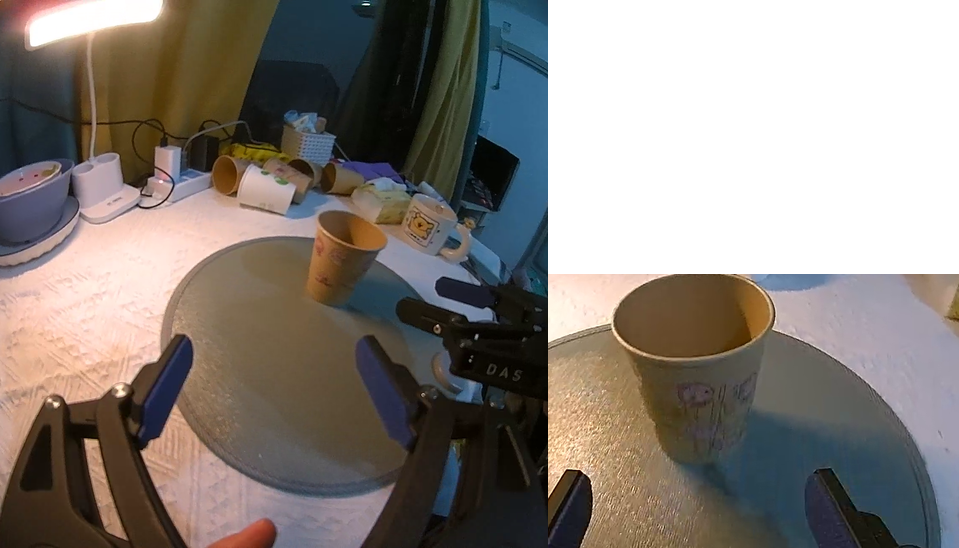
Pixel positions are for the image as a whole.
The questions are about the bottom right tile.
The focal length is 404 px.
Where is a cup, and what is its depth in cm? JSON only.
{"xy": [697, 365], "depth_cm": 15.7}
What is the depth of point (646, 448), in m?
0.224
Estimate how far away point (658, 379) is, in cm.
16.8
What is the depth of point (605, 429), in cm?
23.5
